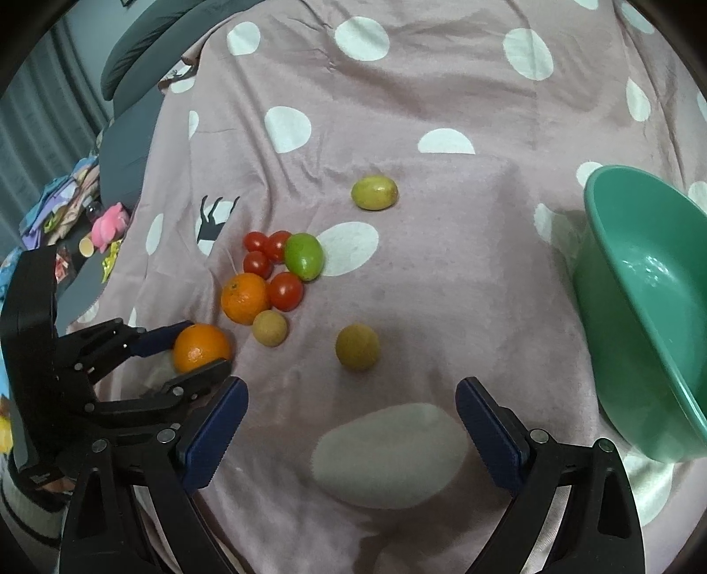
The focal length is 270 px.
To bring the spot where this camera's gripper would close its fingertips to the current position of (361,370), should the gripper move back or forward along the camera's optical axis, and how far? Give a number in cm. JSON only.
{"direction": "forward", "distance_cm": 3.1}

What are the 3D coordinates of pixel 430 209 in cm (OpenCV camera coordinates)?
(7.2, -8.6, 23.6)

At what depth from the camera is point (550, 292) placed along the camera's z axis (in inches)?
4.92

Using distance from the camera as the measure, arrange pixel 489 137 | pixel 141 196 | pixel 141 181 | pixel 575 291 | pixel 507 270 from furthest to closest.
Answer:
pixel 141 181
pixel 141 196
pixel 489 137
pixel 507 270
pixel 575 291

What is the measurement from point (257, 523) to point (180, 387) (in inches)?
3.64

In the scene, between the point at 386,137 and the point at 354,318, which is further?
the point at 386,137

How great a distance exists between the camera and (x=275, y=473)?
109 mm

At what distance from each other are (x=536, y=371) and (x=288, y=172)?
0.312 metres

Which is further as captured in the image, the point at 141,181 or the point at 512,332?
the point at 141,181

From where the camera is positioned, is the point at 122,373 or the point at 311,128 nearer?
the point at 122,373

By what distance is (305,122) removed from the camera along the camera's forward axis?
28.3 centimetres

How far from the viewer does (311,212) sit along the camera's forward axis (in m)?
0.291

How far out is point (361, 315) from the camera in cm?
19.0

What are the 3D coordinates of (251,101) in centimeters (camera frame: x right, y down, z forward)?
(-13.6, -27.3, 27.6)

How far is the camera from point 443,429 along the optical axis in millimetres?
119

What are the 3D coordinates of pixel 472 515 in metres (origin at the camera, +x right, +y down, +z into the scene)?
(0.045, 0.080, 0.072)

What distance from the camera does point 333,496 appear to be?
0.095 m

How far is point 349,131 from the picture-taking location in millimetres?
282

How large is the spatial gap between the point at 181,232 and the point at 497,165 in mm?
381

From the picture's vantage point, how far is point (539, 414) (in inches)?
3.83

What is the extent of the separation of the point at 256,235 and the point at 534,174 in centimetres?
31.3

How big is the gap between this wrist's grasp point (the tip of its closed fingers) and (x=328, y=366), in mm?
45

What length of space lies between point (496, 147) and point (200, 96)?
0.427 metres

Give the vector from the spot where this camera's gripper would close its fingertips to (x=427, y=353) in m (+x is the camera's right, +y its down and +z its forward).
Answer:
(0.044, -0.006, 0.028)

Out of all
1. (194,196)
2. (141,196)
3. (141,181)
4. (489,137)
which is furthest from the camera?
(141,181)

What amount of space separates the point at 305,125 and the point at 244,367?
28.6 centimetres

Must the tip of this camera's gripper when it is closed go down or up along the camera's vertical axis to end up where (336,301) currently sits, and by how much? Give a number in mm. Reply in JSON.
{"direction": "up", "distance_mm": 37}
